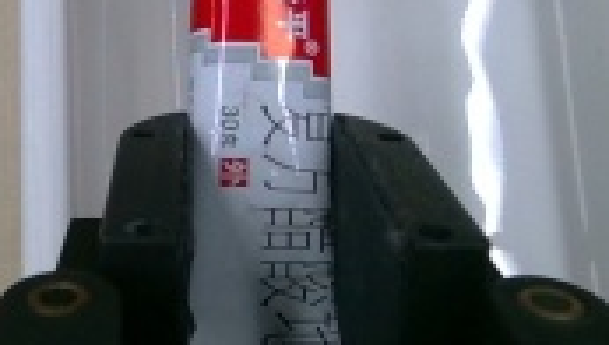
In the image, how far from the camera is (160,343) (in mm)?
75

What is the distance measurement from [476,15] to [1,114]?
15.6 cm

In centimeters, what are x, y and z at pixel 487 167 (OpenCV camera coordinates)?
(5.5, -0.2, 24.9)

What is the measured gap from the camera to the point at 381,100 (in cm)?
24.7

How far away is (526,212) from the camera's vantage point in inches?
9.82

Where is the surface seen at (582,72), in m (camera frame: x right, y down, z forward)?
(0.086, -0.032, 0.256)

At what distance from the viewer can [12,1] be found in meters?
0.239

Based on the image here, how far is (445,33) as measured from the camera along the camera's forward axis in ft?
0.828

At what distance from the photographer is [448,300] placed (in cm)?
7.6

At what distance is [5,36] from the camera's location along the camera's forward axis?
0.238 m

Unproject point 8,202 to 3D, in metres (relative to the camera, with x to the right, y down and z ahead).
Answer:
(-0.094, 0.010, 0.233)

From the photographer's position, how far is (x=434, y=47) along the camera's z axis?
25.1 cm

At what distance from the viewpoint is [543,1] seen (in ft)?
0.843
